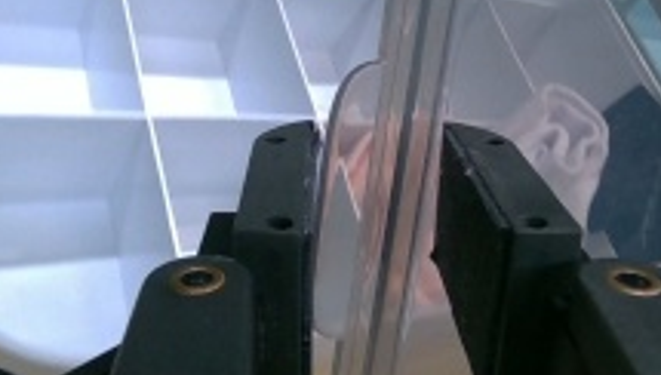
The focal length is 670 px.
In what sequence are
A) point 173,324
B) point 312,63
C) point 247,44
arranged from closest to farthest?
point 173,324 → point 247,44 → point 312,63

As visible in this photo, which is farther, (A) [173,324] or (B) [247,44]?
(B) [247,44]

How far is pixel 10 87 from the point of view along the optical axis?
24.7 cm

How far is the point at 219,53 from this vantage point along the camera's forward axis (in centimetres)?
30.2

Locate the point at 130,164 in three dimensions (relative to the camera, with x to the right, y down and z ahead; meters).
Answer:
(-0.064, -0.007, 0.215)

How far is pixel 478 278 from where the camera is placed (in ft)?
0.286

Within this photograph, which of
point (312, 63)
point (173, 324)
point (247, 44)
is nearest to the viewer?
point (173, 324)

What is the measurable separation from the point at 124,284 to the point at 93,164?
4.4 centimetres

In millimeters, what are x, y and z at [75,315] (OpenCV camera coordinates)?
(-85, 42, 222)

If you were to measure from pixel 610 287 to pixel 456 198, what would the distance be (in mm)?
30

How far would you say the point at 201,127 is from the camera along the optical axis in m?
0.217

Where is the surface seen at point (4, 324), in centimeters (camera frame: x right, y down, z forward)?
(-10.3, 4.3, 21.2)

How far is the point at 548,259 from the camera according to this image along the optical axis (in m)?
0.079

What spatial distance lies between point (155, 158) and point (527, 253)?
0.143 metres

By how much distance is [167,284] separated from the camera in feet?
0.241

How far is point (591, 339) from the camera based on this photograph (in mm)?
68

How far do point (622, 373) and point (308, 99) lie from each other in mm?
188

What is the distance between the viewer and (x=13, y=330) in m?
0.212

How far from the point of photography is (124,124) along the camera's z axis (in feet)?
0.661

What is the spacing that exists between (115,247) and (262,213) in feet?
0.541

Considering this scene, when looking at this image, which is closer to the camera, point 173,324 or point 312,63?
point 173,324

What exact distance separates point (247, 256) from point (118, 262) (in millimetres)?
168
